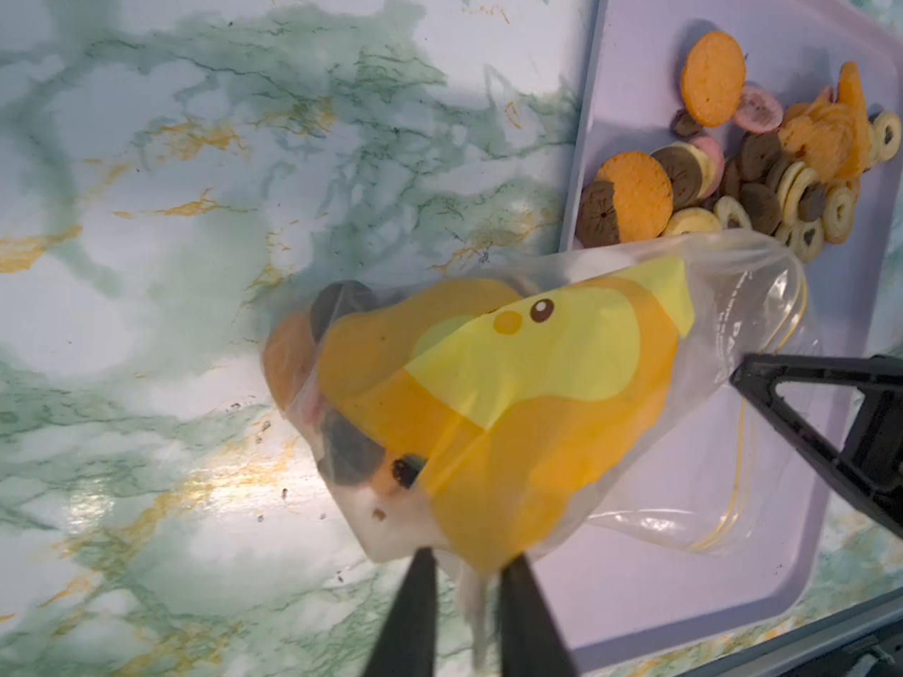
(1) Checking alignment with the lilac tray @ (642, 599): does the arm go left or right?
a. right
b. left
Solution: a.
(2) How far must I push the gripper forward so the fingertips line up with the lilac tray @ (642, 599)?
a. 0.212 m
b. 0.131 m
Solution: b.
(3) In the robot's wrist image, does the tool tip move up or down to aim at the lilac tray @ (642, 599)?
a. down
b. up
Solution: a.
